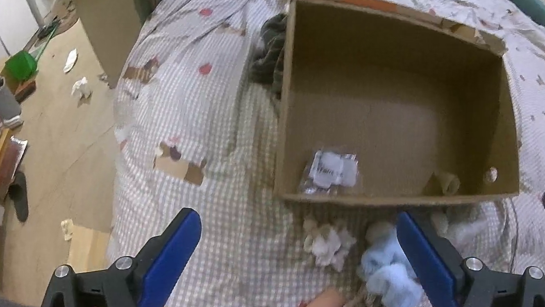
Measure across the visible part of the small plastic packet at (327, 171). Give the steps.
Real size: about 6.2 cm
Endpoints: (304, 171), (357, 172)
Apparent size = sqrt((357 - 304)^2 + (172 - 171)^2) = 53 px
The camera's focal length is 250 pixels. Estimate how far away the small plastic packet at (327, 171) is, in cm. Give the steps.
Depth = focal length * real size / apparent size = 250 * 6.2 / 53 = 29.2 cm
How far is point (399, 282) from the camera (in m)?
0.168
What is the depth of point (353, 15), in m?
0.234
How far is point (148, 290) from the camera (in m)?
0.057
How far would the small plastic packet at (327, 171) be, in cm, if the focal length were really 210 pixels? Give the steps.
Depth = focal length * real size / apparent size = 210 * 6.2 / 53 = 24.6 cm
